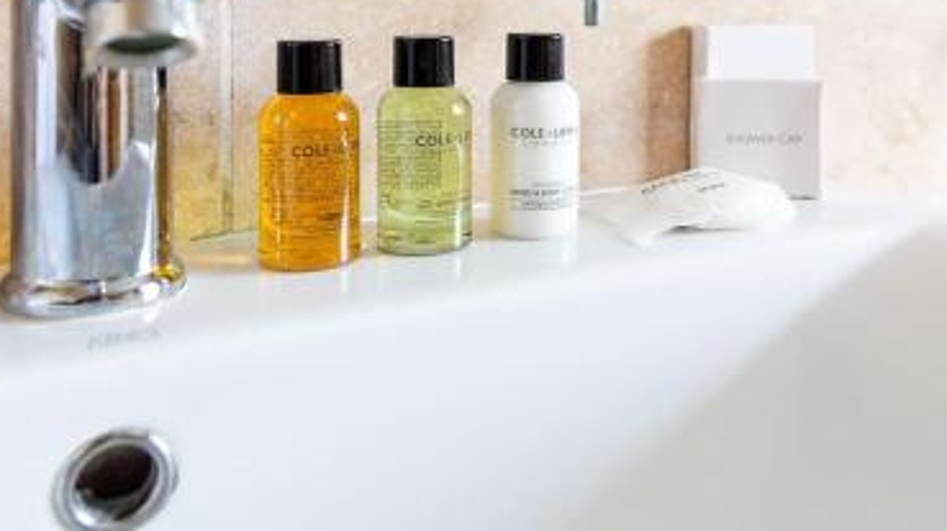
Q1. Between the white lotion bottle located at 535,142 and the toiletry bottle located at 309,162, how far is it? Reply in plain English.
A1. About 8.0 centimeters, straight-line.

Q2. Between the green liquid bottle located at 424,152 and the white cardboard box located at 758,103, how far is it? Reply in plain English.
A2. About 16.4 centimeters, straight-line.

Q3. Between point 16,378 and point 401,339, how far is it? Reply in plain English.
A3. About 11.2 centimeters, straight-line.

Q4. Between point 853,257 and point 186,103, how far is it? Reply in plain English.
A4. About 23.7 centimeters, straight-line.

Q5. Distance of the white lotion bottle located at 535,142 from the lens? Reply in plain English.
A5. Approximately 59.0 centimeters.

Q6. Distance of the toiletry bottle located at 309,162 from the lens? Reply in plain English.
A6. The camera is 55.4 centimeters from the toiletry bottle located at 309,162.

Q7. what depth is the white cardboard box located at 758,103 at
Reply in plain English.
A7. That's 68.1 centimeters.

